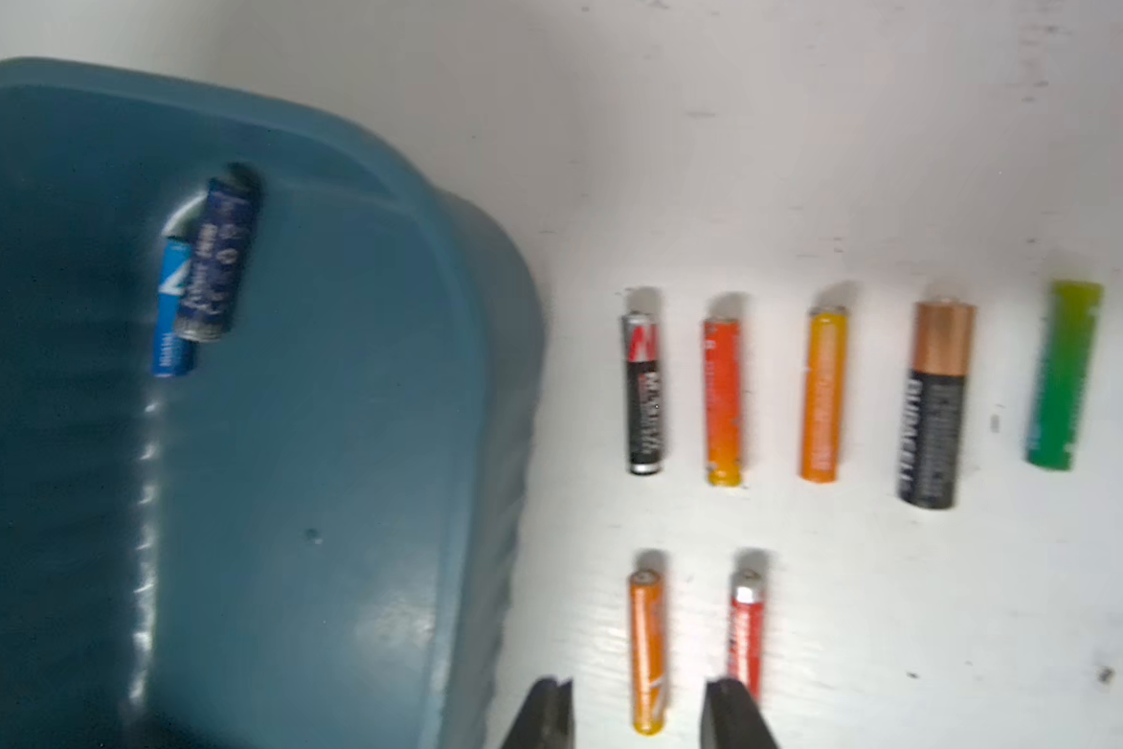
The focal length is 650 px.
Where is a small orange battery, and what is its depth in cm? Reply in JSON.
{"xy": [648, 643], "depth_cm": 18.4}
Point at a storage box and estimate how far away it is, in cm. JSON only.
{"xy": [99, 573], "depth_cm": 22.2}
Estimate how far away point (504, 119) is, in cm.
18.6
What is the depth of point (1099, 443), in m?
0.161
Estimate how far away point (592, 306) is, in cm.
18.6
